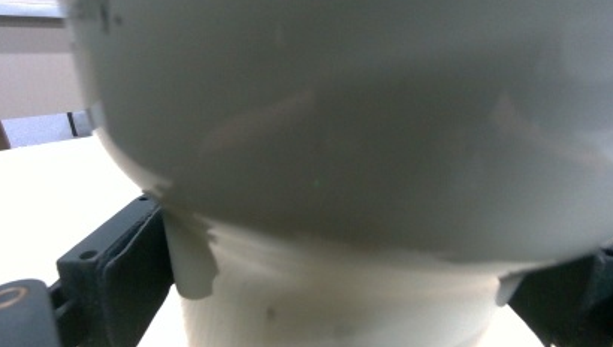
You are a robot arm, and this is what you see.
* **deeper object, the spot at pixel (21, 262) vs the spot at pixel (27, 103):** the spot at pixel (27, 103)
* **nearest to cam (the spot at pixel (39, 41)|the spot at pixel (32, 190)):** the spot at pixel (32, 190)
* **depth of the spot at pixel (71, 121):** 1.919 m
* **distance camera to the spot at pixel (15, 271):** 0.189 m
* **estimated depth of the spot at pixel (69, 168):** 0.303 m
